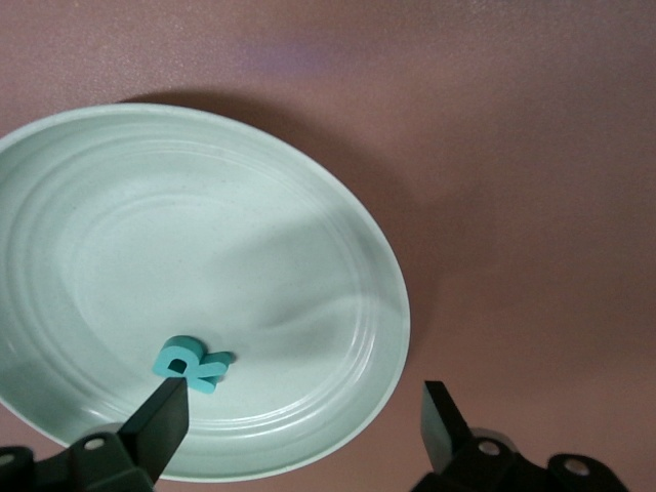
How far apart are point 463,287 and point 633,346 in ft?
0.350

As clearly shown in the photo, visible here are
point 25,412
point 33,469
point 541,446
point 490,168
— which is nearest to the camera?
point 33,469

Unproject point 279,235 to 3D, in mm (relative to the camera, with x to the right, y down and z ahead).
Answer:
(-23, -7, 177)

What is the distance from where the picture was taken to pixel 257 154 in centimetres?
15.2

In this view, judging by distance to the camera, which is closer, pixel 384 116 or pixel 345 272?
pixel 384 116

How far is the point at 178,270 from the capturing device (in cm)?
18.5

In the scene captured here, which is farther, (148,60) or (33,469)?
(148,60)

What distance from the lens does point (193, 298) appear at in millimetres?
191

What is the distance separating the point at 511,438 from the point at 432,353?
0.092 meters

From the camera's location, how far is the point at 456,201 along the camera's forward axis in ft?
0.573

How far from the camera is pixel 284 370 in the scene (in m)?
0.211

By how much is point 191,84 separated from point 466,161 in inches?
4.53

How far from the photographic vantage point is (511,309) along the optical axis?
0.661 ft

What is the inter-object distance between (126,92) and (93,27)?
0.076ft

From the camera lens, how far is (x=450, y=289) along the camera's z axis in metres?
0.195

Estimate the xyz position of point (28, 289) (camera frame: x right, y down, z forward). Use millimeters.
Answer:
(-143, 18, 185)

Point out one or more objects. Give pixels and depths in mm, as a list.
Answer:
- mint plate [92, 205]: 169 mm
- teal letter [186, 366]: 205 mm

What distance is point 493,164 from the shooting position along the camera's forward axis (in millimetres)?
168
